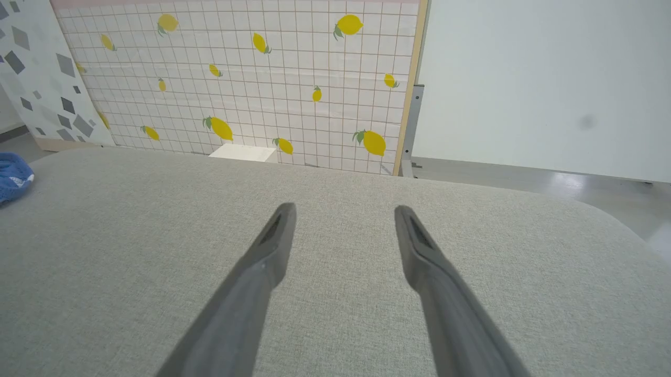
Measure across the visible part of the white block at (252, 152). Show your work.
Physical span ≈ 23.1 cm
Opposite edges: (216, 150), (277, 155)
Span in pixels = sqrt((277 - 216)^2 + (155 - 150)^2) = 61 px
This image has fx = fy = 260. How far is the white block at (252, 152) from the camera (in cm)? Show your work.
Depth = focal length * physical span / span in pixels = 260 * 23.1 / 61 = 98.5 cm
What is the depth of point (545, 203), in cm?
37.2
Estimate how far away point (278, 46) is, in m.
0.788
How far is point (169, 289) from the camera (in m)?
0.234
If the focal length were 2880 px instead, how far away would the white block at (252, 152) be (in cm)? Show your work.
Depth = focal length * physical span / span in pixels = 2880 * 23.1 / 61 = 1090.6 cm
